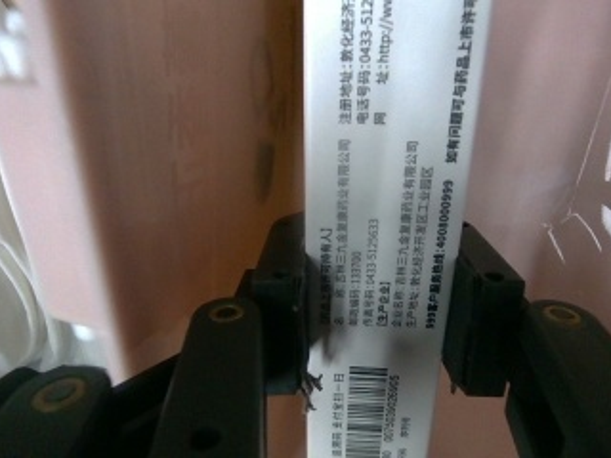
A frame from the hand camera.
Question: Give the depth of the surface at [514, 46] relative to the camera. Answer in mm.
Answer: Approx. 140 millimeters

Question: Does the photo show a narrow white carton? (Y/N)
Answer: Y

